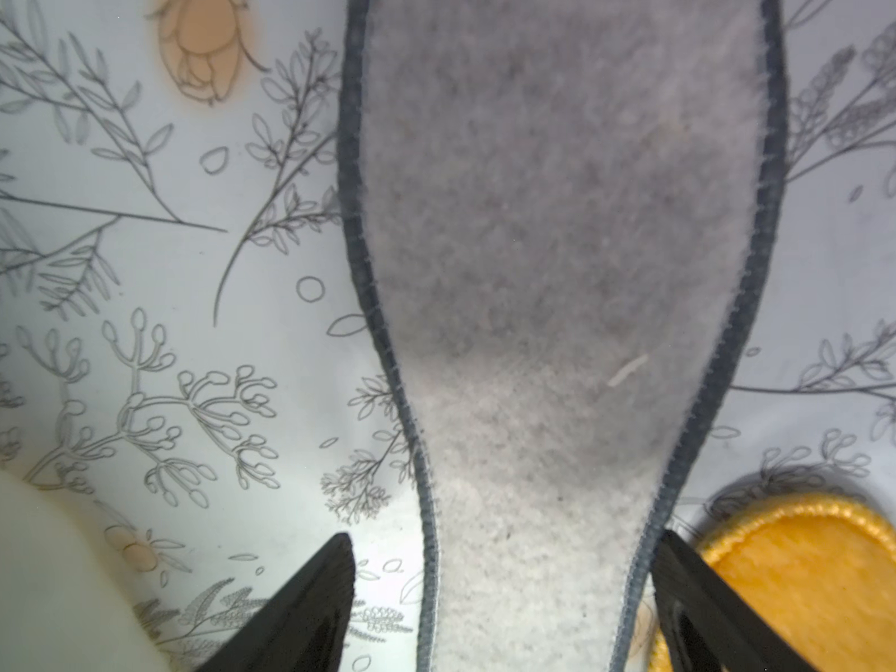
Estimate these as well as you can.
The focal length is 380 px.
Input: Turning the picture a quarter turn clockwise, is the adjacent orange insole near (801, 582) then below or above the grey insole near (561, 233)?
Output: Below
Input: In a Ken Burns effect going from the grey insole near (561, 233) to the adjacent orange insole near (801, 582), does the view drift left or right?
Output: Right
